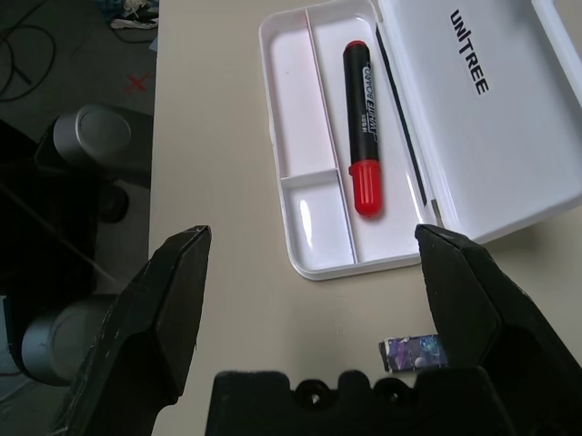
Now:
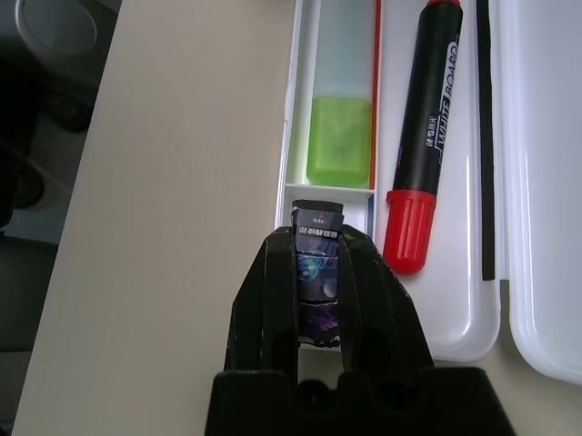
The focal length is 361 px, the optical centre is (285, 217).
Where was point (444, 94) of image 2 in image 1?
[367, 99]
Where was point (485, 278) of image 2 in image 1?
[424, 204]
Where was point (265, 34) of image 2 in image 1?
[249, 95]
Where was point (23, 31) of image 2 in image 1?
[83, 143]
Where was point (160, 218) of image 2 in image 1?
[209, 224]
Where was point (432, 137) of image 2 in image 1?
[365, 126]
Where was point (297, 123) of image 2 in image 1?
[282, 143]
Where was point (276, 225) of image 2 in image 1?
[283, 207]
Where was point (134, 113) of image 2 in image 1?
[178, 165]
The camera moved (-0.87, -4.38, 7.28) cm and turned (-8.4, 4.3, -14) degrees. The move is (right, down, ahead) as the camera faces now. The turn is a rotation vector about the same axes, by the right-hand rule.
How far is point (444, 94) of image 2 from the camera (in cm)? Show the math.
Match in image 1: (367, 99)
Lens distortion: small
Without the rotation = (367, 99) rotated by (8.4, -4.3, 14) degrees = (376, 62)
Shift in x = 376 - 444 = -68 px
Pixels from centre = 376 - 285 = 91 px
Depth = (focal length × move right - pixels from centre × move ahead) / shift = (361 × (-0.87) - 91 × 7.28) / (-68) = (-314.07 - 662.48) / (-68) = -976.55 / (-68) = 14.4 cm
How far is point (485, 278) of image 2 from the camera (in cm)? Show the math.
Match in image 1: (424, 204)
Lens distortion: small
Without the rotation = (424, 204) rotated by (8.4, -4.3, 14) degrees = (400, 182)
Shift in y = 182 - 278 = -96 px
Pixels from centre = 182 - 217 = -35 px
Depth = (focal length × move down - pixels from centre × move ahead) / shift = (361 × (-4.38) - (-35) × 7.28) / (-96) = (-1581.18 - (-254.8)) / (-96) = -1326.38 / (-96) = 13.8 cm
